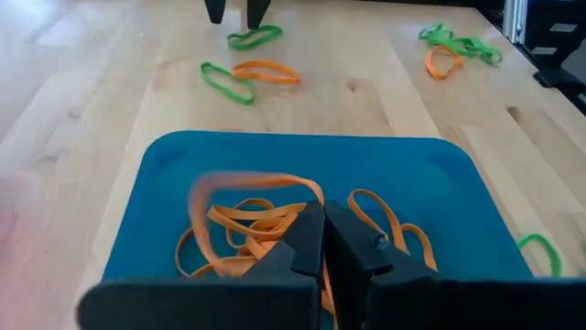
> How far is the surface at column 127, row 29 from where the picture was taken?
348 millimetres.
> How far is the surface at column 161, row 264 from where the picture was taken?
173 millimetres.
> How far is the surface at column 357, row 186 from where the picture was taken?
208 millimetres.
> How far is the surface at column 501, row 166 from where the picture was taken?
265 millimetres.
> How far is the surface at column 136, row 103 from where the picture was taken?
274 millimetres.
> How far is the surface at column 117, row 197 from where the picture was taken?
212 millimetres.
